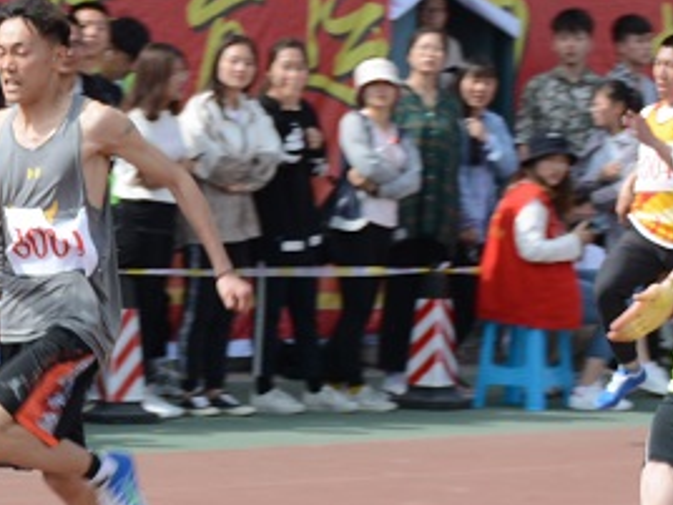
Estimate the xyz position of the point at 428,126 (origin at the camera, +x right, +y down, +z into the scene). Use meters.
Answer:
(0.52, -0.71, 16.84)

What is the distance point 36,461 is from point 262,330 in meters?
7.48

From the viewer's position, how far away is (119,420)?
1560cm

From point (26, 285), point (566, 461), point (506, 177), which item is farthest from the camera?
point (506, 177)

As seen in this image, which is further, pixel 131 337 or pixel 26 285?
pixel 131 337

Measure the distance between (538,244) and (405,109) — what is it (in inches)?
42.3

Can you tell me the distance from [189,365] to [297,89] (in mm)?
1637

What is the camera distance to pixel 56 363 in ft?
30.4

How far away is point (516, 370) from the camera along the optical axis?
17037 mm

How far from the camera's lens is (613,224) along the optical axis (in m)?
18.0

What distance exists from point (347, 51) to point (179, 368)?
2713mm

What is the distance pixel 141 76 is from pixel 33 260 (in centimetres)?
627

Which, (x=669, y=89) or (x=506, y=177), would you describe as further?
(x=506, y=177)

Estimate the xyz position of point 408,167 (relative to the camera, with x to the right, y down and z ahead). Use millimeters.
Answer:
(400, -476, 16647)

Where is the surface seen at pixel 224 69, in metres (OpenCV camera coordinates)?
(-0.60, -0.98, 15.93)

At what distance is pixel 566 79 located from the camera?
1829 centimetres

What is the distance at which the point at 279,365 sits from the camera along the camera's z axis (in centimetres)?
1714

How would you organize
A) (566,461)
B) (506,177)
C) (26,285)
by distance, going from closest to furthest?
(26,285) < (566,461) < (506,177)

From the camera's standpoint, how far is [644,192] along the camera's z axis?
47.2 ft

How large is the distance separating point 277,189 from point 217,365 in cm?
103

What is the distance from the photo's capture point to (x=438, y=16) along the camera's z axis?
18553 millimetres

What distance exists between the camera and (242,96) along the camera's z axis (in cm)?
1606
